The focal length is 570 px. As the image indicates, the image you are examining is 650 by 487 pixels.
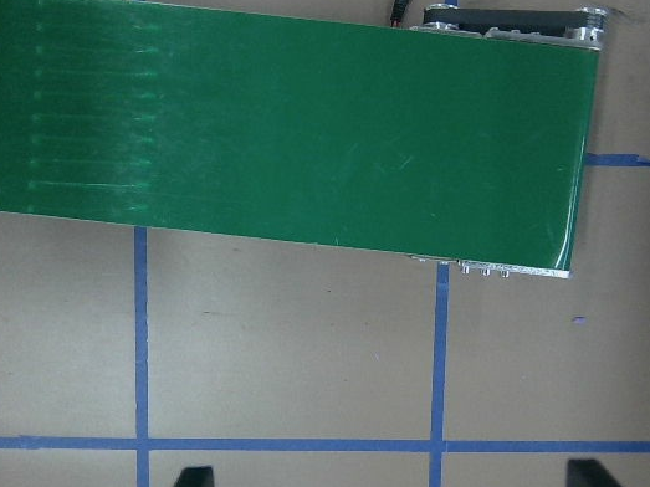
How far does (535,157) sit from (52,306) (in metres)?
0.392

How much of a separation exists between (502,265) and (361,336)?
0.136m

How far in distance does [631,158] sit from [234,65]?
0.322 m

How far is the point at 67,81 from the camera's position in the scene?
1.295 feet

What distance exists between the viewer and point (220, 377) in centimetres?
47.9

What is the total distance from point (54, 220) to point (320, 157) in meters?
0.232

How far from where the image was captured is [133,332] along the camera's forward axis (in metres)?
0.478

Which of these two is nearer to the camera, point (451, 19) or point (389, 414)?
point (451, 19)

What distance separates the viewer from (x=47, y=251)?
0.473 m

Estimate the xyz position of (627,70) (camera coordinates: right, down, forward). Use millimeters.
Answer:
(243, -140, 455)

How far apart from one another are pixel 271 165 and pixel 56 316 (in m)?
0.230

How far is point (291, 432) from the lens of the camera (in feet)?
1.578

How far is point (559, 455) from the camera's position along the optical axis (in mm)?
478

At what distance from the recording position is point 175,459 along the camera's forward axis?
0.484 meters

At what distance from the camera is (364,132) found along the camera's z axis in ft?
1.288

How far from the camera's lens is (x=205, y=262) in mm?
472

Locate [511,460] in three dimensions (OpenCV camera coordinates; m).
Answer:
(0.159, 0.185, 0.479)

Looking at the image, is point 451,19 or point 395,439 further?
point 395,439

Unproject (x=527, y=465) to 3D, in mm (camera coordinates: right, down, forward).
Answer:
(173, 190, 479)

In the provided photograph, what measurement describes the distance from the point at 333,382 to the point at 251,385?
0.068 meters
